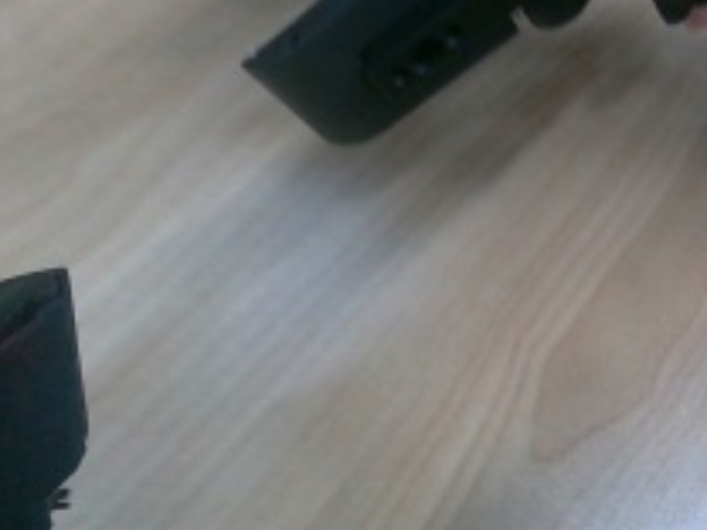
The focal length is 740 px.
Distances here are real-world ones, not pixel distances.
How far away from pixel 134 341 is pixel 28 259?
1.32 inches

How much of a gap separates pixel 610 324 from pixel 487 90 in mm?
82

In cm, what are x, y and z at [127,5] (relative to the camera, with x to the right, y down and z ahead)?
(-6.8, -7.9, 22.6)

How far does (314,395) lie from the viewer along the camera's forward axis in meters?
0.158

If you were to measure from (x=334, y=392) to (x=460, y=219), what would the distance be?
5.9 centimetres

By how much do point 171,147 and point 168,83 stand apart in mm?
25

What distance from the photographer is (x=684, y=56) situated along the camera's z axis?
0.238 meters

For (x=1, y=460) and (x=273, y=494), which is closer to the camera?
(x=1, y=460)

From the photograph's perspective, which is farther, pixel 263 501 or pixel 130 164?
pixel 130 164

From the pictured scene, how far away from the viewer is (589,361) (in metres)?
0.169

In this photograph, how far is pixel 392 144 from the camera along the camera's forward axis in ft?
0.665

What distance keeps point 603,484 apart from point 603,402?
19mm

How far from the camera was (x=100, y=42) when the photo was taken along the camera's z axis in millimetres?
215

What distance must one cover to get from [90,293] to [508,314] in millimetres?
96

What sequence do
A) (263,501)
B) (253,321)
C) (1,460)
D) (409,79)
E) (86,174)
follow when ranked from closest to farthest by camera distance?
(1,460)
(409,79)
(263,501)
(253,321)
(86,174)

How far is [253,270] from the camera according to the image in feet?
0.575

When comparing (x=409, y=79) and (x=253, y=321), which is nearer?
(x=409, y=79)

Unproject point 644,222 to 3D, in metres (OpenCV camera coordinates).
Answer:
(0.078, -0.011, 0.195)

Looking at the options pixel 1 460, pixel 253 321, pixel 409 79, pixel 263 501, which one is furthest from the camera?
pixel 253 321

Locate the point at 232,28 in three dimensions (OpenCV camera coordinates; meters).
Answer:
(-0.036, -0.071, 0.224)

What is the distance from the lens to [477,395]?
0.161 metres

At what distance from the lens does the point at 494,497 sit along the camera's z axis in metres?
0.148

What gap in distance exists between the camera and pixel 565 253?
186 mm
